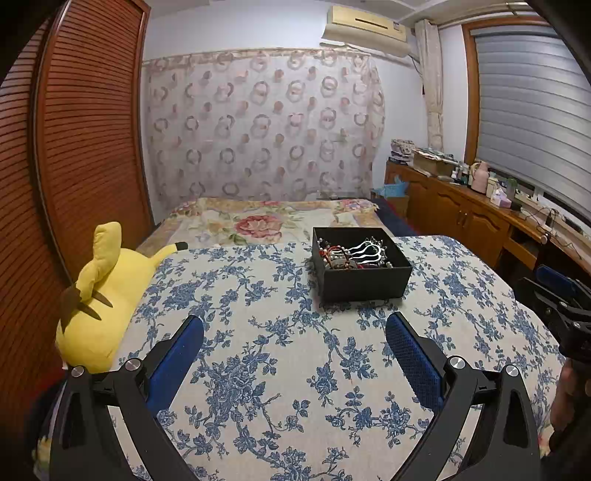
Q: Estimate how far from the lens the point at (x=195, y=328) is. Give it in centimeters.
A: I'd say 9.9 cm.
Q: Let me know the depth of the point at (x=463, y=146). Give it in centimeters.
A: I'd say 147.7 cm.
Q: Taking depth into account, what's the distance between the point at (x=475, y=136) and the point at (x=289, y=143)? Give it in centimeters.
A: Straight line: 175.7 cm.
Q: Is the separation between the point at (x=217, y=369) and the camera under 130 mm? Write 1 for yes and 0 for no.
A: 0
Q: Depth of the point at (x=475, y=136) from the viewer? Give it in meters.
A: It's roughly 1.329 m from the lens.
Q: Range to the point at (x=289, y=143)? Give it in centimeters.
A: Approximately 195.4 cm.
